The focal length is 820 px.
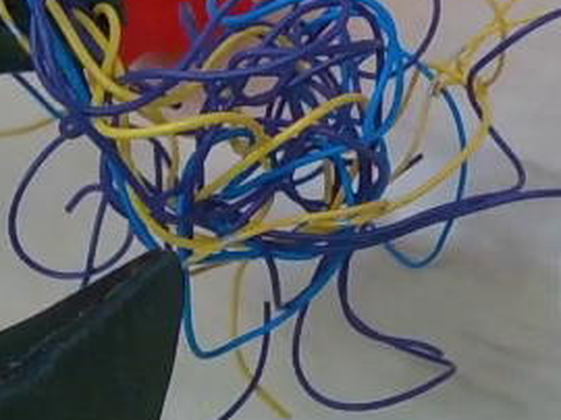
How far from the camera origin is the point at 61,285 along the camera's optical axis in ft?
1.21

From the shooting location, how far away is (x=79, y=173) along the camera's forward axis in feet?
1.25

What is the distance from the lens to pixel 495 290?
263 mm

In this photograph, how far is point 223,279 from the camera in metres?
0.32

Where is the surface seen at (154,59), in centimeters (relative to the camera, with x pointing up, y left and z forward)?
(6.6, 5.4, 36.8)

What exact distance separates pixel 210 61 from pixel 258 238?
0.04 m

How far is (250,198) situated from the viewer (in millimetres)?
176

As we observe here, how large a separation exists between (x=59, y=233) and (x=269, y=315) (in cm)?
12.1

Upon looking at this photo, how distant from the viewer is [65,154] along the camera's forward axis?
0.39 meters

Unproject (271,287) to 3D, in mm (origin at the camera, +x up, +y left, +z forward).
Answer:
(-28, 3, 310)

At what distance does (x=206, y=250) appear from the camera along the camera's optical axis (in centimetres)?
17.7

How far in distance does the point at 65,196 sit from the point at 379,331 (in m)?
0.17

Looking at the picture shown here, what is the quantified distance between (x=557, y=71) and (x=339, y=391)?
13.3cm

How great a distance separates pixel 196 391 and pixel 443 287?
0.10m

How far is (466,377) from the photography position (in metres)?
0.26

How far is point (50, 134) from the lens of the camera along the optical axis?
0.40 meters

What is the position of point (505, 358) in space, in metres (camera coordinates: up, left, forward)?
(-0.047, -0.071, 0.255)

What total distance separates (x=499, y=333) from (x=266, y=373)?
0.09m
